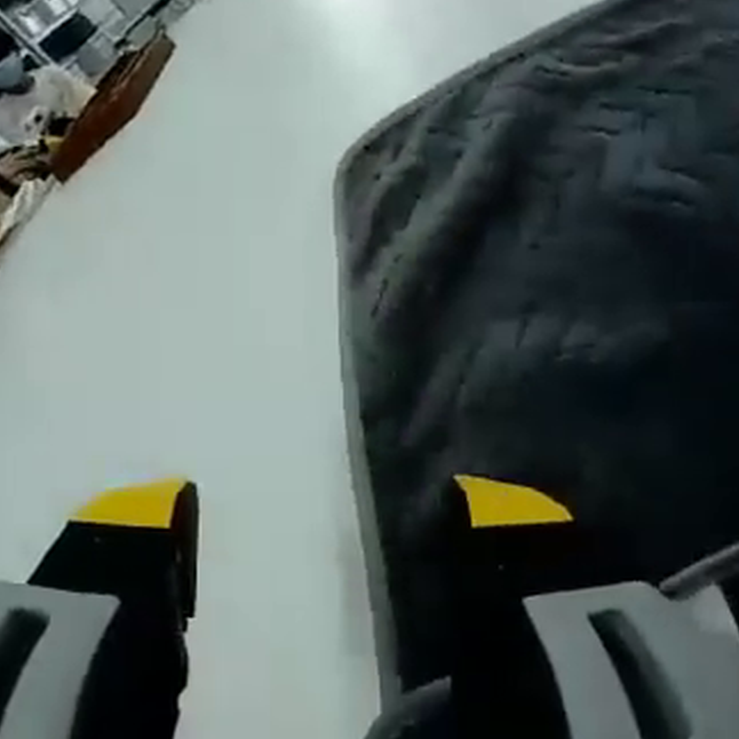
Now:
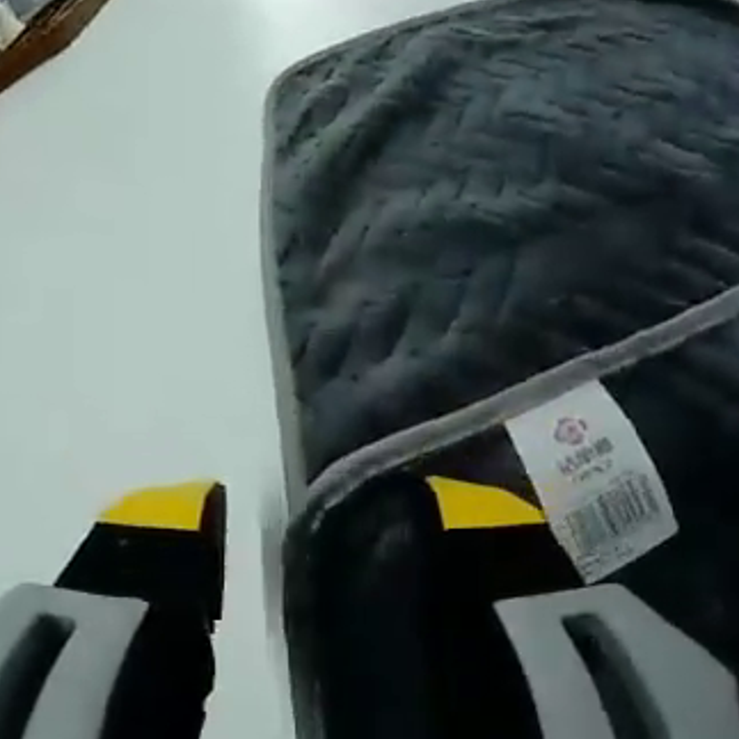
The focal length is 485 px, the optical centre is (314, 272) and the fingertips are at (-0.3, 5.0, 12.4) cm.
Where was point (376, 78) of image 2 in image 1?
[454, 151]
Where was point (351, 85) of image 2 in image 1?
[426, 166]
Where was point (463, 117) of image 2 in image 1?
[563, 201]
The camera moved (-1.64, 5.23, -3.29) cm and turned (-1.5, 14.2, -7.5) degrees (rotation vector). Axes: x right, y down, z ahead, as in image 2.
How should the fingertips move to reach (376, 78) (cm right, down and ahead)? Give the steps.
Match in image 1: (454, 151)
Lens distortion: too large to triangulate
Estimated depth ≈ 25.2 cm
Right of the camera ≈ 3.4 cm
Down from the camera ≈ -10.7 cm
From the fingertips = (right, down, depth) - fingertips = (3.4, -10.7, 25.2) - (-0.3, 5.0, 12.4) = (3.7, -15.7, 12.8) cm
Is that point where the fingertips would close? no
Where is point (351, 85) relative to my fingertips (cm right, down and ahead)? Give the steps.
Match in image 1: (426, 166)
Lens distortion: too large to triangulate
Estimated depth ≈ 25.6 cm
Right of the camera ≈ 2.0 cm
Down from the camera ≈ -10.4 cm
From the fingertips = (right, down, depth) - fingertips = (2.0, -10.4, 25.6) - (-0.3, 5.0, 12.4) = (2.3, -15.4, 13.2) cm
Is that point where the fingertips would close? no
